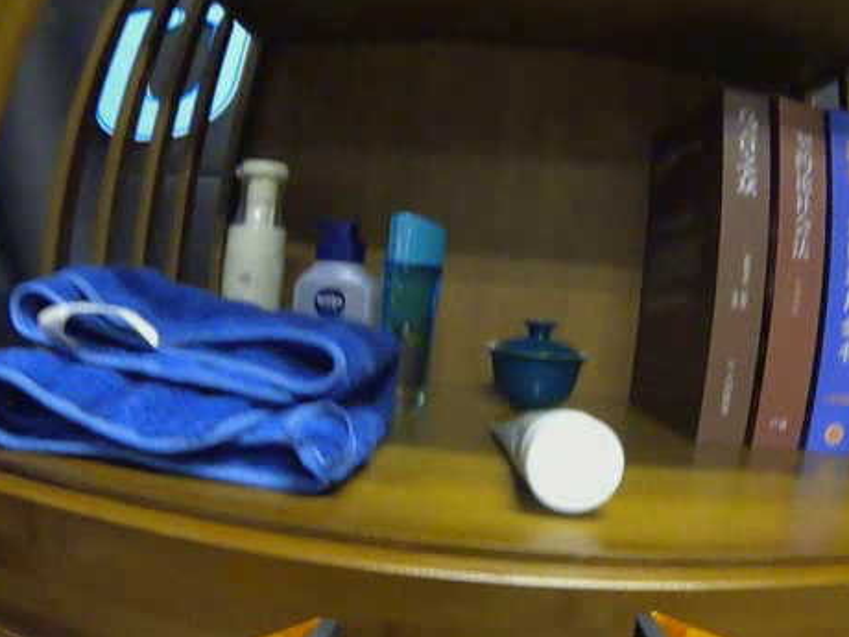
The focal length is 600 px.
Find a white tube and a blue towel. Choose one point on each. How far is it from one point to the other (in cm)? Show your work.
White tube: at (558, 442), depth ≈ 21.8 cm
Blue towel: at (163, 386), depth ≈ 20.5 cm
Gap in the image plane ≈ 15.0 cm
Depth gap = 21.8 − 20.5 = 1.3 cm
Straight-line distance = √(gap in the image plane² + depth gap²) = √(15.0² + 1.3²) = 15.1 cm
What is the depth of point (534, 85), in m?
0.489
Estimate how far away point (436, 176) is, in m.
0.502
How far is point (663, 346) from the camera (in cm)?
43.6
